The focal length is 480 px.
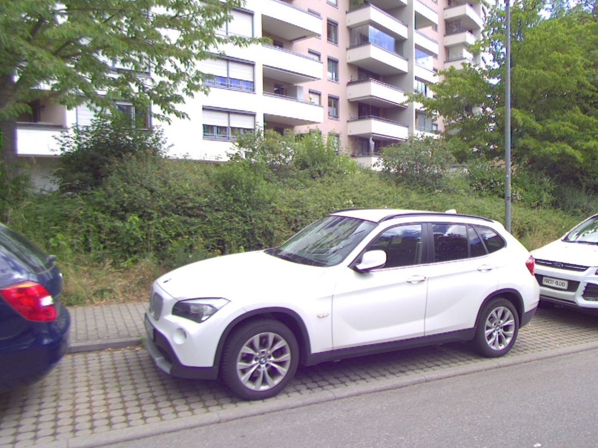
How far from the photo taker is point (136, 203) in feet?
26.7

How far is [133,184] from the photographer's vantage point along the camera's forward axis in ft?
27.2

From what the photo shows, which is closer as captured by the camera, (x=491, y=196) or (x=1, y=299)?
(x=1, y=299)

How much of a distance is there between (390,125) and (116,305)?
112ft

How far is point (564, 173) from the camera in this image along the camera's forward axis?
16.4 metres

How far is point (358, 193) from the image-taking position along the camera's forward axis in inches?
413

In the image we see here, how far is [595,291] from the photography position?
6.20 metres

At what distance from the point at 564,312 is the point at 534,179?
24.9 feet

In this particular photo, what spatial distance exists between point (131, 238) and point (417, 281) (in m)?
5.20

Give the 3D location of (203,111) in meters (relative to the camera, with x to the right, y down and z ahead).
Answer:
(-5.00, -5.78, 26.15)

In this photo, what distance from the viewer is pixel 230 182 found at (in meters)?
8.87

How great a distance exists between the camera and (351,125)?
3742 centimetres

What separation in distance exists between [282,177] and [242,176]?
236cm

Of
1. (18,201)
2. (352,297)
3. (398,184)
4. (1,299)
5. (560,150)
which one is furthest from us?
(560,150)

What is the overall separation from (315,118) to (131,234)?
24363 mm

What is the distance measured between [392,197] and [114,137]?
5756 mm

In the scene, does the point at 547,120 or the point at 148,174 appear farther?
the point at 547,120

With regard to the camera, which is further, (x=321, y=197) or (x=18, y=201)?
(x=321, y=197)

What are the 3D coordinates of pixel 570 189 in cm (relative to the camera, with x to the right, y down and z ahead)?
(887, -109, 1492)

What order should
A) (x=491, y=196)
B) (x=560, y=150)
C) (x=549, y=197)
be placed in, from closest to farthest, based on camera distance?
(x=491, y=196)
(x=549, y=197)
(x=560, y=150)

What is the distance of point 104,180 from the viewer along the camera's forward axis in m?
8.58

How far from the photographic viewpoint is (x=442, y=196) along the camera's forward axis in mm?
12004

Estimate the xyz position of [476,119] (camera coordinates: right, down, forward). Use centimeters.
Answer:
(590, -333, 1541)
